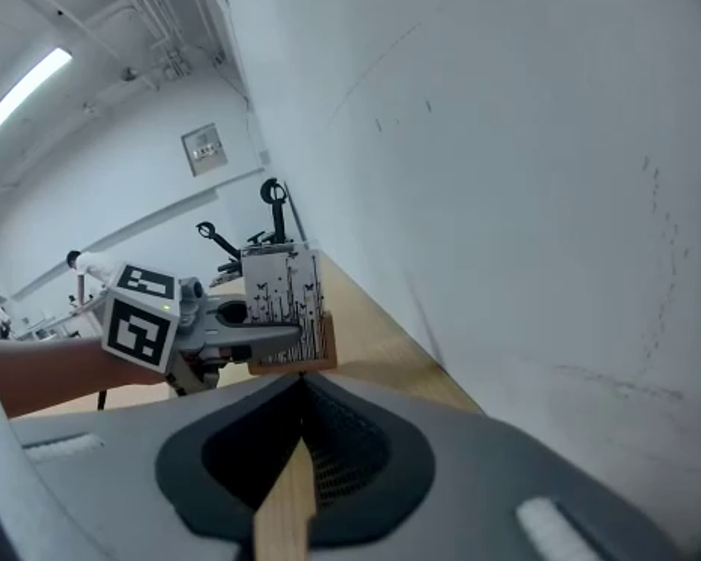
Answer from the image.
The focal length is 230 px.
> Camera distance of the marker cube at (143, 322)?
0.133 m
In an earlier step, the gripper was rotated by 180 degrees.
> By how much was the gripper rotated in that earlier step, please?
180 degrees
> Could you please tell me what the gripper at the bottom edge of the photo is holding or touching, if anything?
It does not appear to be holding anything, though a strip of light wooden surface shows between its dark fingers.
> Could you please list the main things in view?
A gripper at the bottom, a second hand-held gripper with a marker cube, an arm, a patterned box-like object, a wooden surface, a wall panel, a ceiling light and a person in the background are in view.
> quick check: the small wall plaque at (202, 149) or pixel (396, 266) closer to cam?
Pixel (396, 266)
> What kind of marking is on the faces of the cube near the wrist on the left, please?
Black and white square marker patterns
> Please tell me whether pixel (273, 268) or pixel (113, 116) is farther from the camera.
Pixel (113, 116)
